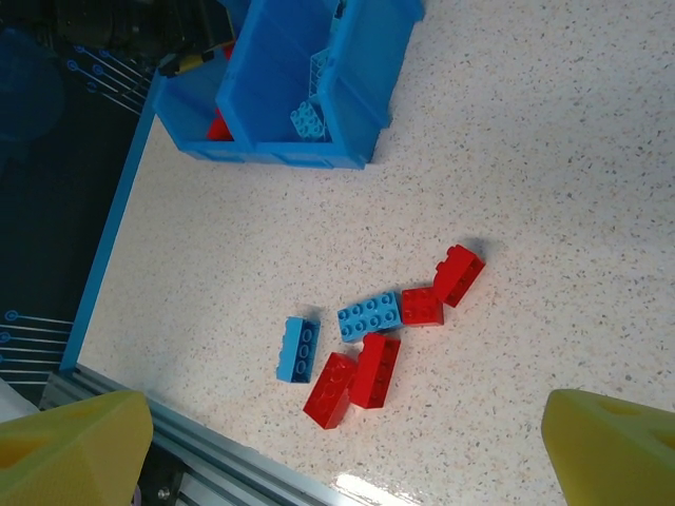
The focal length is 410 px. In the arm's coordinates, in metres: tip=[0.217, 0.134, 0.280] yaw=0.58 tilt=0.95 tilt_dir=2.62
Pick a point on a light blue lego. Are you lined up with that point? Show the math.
Light blue lego: pixel (310, 127)
Where the gripper would land if it went straight down: (541, 407)
Error right in the image ~ -0.198 m
Error up in the image ~ 0.321 m
Image right, in the arm's axes = (cos(yaw), sin(yaw)) = (cos(0.58), sin(0.58)) = (0.836, 0.548)
Image up, in the arm's axes = (-sin(yaw), cos(yaw)) = (-0.548, 0.836)
Move = error right * image right + error up * image up = -0.198 * (0.836, 0.548) + 0.321 * (-0.548, 0.836) = (-0.341, 0.160) m
Goal = tip + move = (0.217, 0.134) + (-0.341, 0.160) = (-0.124, 0.294) m
Length of the move = sqrt((-0.341)**2 + 0.160**2) = 0.377 m
Lined up (within 0.02 m)? 0.377 >= 0.02, so no
